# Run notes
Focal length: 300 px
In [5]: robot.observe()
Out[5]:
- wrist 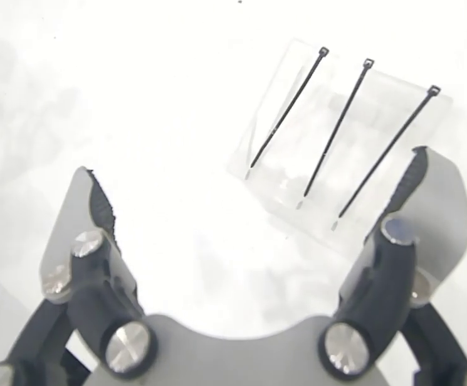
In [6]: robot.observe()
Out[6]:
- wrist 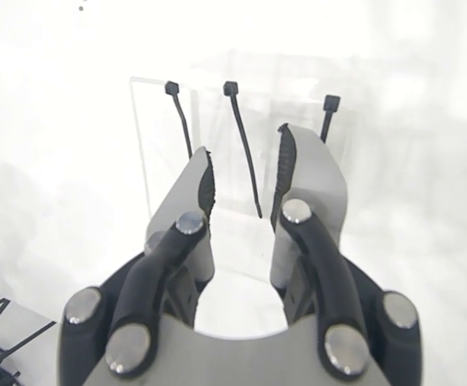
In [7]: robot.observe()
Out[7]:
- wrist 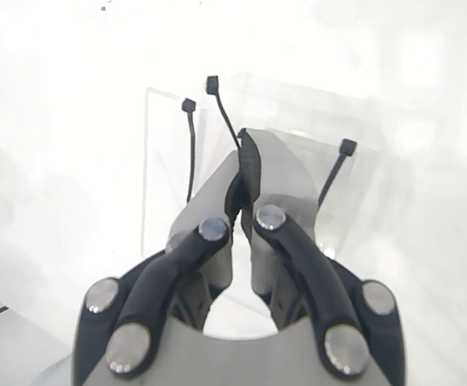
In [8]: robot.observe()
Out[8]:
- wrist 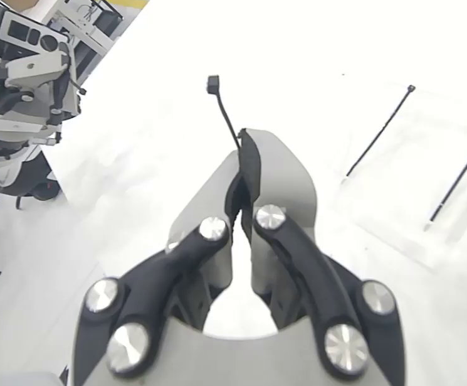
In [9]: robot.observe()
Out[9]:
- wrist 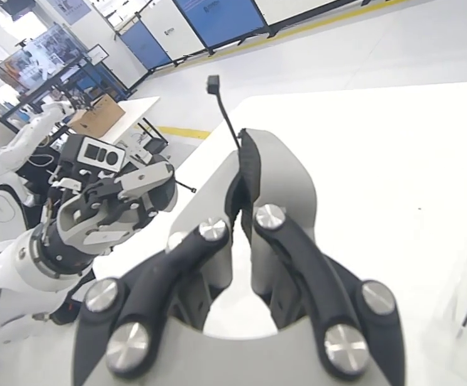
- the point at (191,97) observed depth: 306.1 cm.
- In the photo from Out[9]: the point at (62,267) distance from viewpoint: 28.6 cm.
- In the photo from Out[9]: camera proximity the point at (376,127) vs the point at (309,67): The point at (376,127).
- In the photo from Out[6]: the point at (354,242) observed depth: 16.4 cm.
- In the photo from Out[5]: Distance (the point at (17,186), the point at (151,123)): 18.4 cm.
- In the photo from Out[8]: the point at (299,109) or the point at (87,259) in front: The point at (299,109).
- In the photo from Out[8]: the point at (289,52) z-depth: 34.3 cm.
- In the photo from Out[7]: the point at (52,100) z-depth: 19.7 cm.
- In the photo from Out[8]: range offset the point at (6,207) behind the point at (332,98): 199.9 cm.
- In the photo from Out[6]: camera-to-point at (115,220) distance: 24.2 cm.
